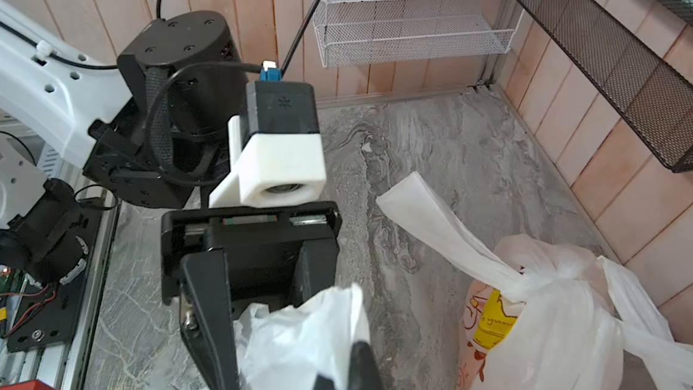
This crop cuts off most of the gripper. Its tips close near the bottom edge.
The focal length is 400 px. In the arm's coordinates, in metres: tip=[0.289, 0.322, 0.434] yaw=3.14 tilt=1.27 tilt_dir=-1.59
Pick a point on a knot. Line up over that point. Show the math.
Knot: at (538, 277)
Going straight down, the gripper lands: below the image
Error right in the image ~ 0.178 m
Error up in the image ~ 0.146 m
Image right, in the arm's axes = (cos(yaw), sin(yaw)) = (cos(3.14), sin(3.14)) = (-1.000, 0.002)
Image up, in the arm's axes = (-sin(yaw), cos(yaw)) = (-0.002, -1.000)
Move = error right * image right + error up * image up = 0.178 * (-1.000, 0.002) + 0.146 * (-0.002, -1.000) = (-0.178, -0.146) m
New position = tip + move = (0.289, 0.322) + (-0.178, -0.146) = (0.111, 0.176) m
Distance to move = sqrt((-0.178)**2 + (-0.146)**2) = 0.230 m
Lined up before the move (within 0.02 m)? 0.230 >= 0.02, so no
